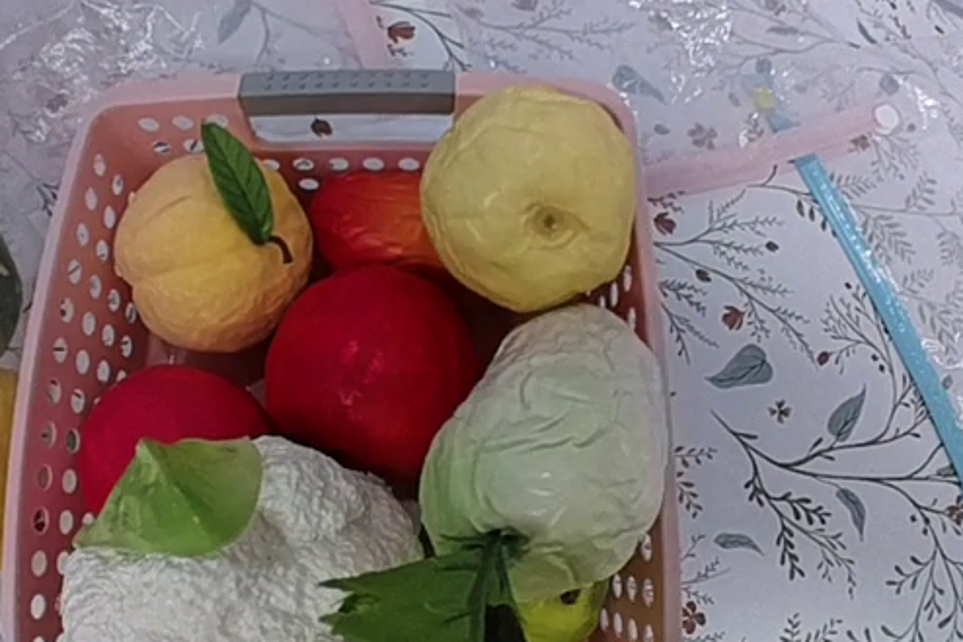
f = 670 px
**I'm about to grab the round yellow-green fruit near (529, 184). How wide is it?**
About 6.4 cm

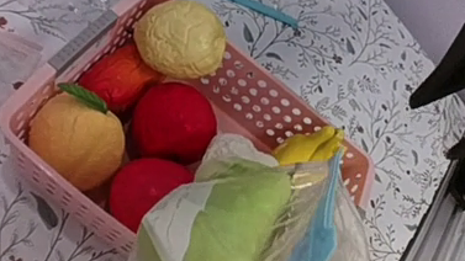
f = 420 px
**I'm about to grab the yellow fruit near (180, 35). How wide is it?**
About 7.8 cm

